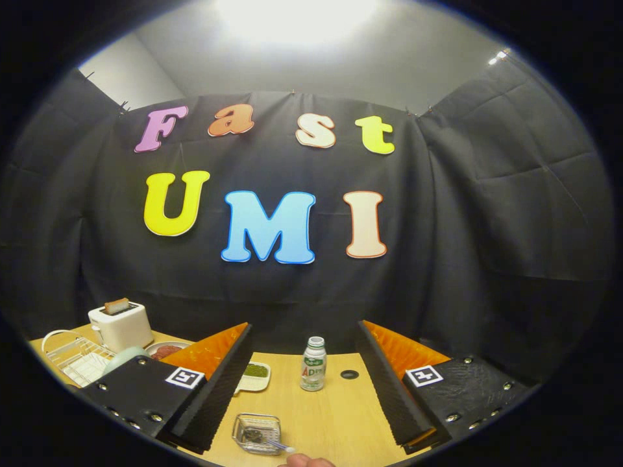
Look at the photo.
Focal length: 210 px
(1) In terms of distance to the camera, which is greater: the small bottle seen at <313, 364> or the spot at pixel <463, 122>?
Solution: I think the spot at pixel <463, 122>.
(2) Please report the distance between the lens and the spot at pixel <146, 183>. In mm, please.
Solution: 704 millimetres from the camera.
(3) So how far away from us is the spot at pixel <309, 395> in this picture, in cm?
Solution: Depth: 38.2 centimetres.
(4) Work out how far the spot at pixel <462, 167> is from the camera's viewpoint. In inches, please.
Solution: About 26.5 inches.
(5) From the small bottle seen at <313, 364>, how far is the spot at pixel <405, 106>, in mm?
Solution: Somewhere around 1411 millimetres.
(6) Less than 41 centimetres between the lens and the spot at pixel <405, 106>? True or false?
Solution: False.
